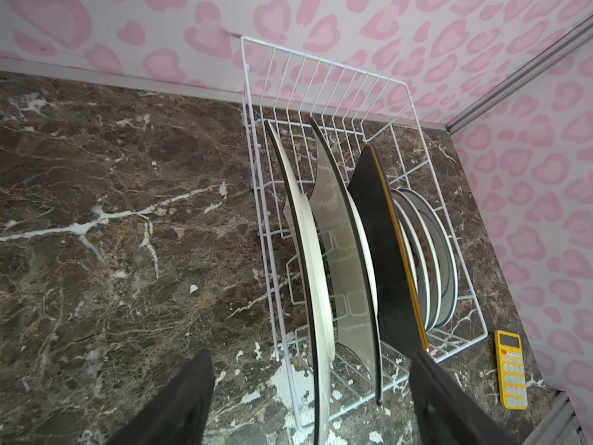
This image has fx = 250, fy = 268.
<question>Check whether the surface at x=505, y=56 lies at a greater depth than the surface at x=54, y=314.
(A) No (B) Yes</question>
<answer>(B) Yes</answer>
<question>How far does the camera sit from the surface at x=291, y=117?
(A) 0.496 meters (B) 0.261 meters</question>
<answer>(A) 0.496 meters</answer>
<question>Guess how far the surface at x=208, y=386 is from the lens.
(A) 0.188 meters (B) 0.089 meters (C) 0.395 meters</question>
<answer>(B) 0.089 meters</answer>
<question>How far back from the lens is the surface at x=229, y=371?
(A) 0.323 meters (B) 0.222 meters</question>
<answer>(A) 0.323 meters</answer>
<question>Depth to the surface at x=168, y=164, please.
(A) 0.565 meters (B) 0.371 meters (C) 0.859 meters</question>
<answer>(B) 0.371 meters</answer>
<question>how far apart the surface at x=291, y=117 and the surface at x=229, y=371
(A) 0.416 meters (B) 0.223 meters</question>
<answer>(A) 0.416 meters</answer>
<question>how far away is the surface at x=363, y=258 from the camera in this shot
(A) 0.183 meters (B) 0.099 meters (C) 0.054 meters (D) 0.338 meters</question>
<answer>(A) 0.183 meters</answer>
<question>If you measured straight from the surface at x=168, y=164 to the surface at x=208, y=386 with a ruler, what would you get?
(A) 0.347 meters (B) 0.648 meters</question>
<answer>(A) 0.347 meters</answer>
